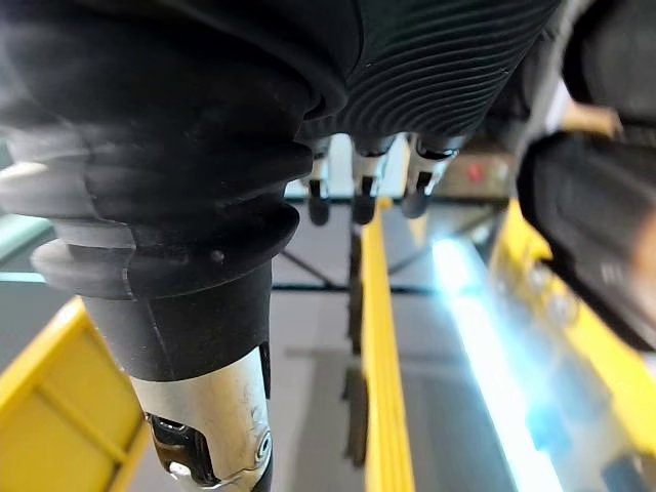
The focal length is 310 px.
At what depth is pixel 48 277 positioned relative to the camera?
61 millimetres

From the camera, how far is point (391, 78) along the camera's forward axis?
0.080 metres

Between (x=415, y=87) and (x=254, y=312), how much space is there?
0.242 feet

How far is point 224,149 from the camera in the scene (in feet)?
0.188

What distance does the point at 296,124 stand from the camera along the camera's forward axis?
68 millimetres

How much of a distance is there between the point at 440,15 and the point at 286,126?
4.0 cm

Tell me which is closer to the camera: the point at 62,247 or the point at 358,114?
the point at 62,247

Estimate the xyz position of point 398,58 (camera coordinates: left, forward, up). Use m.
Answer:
(-0.019, 0.074, 0.048)

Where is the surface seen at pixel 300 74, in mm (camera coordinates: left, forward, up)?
(4, 62, 37)

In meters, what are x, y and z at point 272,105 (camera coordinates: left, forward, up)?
(0.009, 0.060, 0.030)

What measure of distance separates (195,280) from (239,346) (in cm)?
2.6

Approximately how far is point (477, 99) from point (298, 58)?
0.062 metres

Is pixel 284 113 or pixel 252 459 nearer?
pixel 284 113

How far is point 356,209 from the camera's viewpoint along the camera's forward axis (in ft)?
0.593

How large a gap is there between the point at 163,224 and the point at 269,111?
0.098 feet

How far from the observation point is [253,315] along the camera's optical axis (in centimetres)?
7.9

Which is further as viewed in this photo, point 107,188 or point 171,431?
point 171,431

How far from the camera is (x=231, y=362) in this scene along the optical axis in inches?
3.12

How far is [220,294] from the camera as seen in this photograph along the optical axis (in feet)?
0.230

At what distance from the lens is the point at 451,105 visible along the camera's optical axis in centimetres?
9.2
